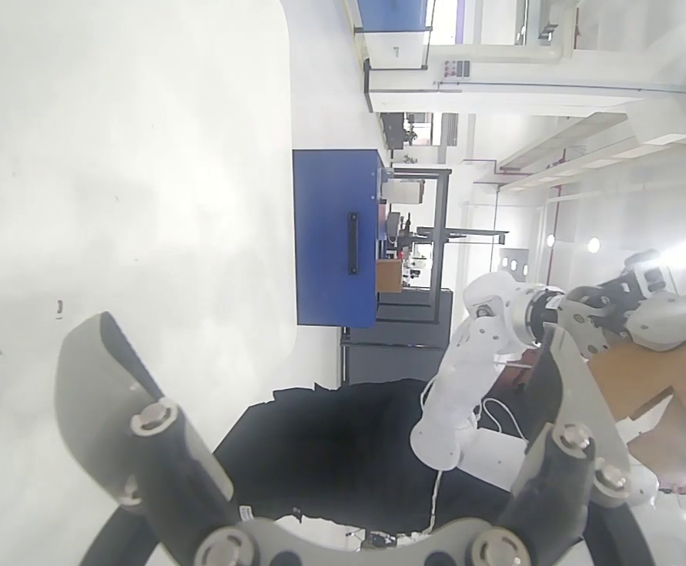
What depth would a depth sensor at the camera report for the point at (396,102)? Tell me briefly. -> Close to 6.46 metres.
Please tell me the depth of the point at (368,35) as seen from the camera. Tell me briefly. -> Depth: 5.44 metres.
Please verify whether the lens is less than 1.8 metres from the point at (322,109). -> nope
